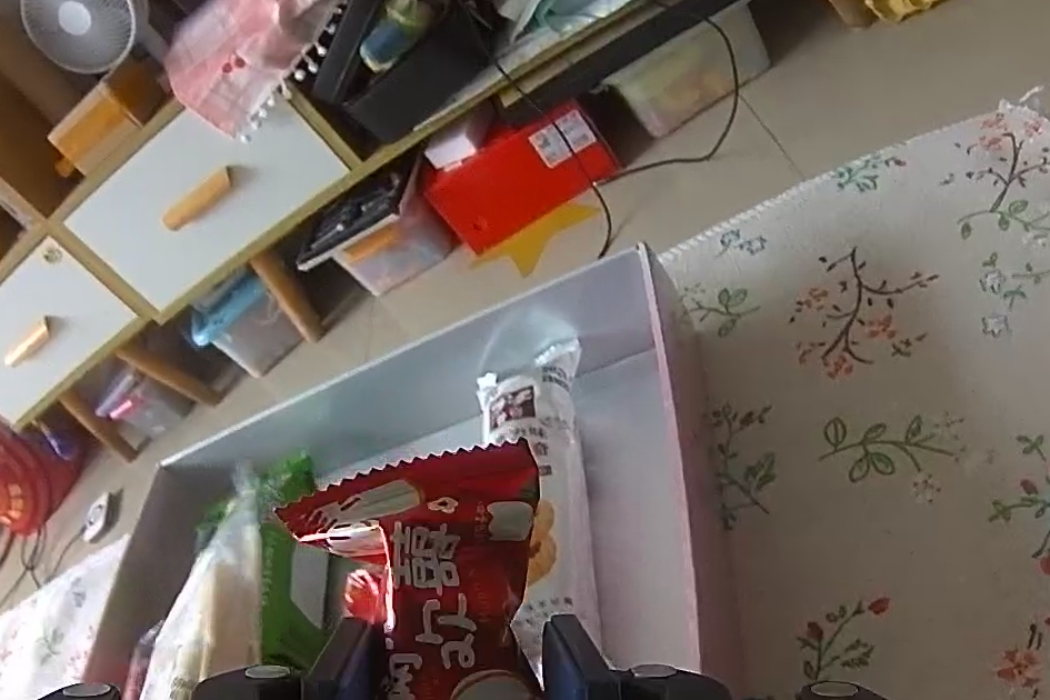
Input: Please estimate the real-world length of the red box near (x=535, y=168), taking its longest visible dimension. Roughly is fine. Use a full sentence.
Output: From one end to the other, the red box near (x=535, y=168) is roughly 220 millimetres.
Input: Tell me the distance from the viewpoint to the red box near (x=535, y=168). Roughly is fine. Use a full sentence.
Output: From the look of it, the red box near (x=535, y=168) is 971 millimetres from the camera.
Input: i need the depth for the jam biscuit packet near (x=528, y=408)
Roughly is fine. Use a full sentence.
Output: The jam biscuit packet near (x=528, y=408) is at a depth of 268 millimetres.
